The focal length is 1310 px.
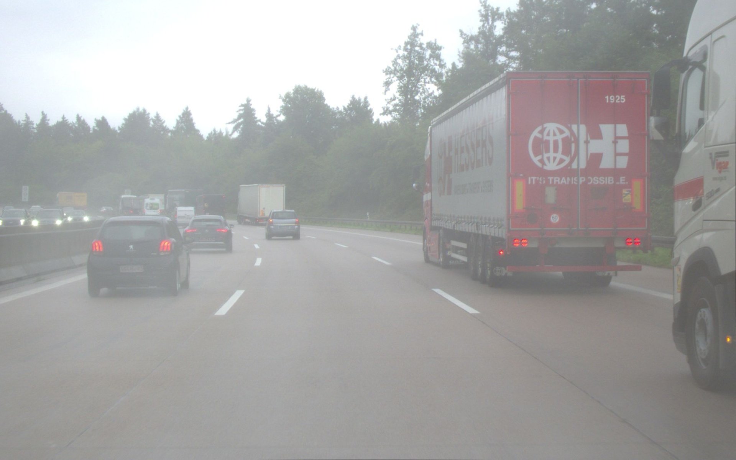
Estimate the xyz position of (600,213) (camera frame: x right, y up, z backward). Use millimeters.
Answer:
(4005, 198, -22365)

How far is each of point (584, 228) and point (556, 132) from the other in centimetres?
168

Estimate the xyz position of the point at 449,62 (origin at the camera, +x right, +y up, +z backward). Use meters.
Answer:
(1.42, 2.75, -22.32)

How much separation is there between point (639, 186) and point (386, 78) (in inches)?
184

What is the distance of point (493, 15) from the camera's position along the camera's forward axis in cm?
2224

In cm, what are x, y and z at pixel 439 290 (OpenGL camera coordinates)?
(127, -110, -2244)

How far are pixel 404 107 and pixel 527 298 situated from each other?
3843mm

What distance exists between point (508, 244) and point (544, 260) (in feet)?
7.89

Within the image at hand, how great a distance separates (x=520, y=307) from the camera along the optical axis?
22327 mm

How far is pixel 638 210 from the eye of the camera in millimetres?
22396

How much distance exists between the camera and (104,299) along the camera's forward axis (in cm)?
2178

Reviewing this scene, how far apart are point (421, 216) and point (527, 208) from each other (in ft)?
5.93

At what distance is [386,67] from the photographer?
2232 cm

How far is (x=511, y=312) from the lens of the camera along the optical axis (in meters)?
22.4

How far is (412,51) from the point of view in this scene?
22398 mm

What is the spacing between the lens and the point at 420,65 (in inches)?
883

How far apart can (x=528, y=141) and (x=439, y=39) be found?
228 centimetres

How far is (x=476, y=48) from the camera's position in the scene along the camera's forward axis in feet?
73.0
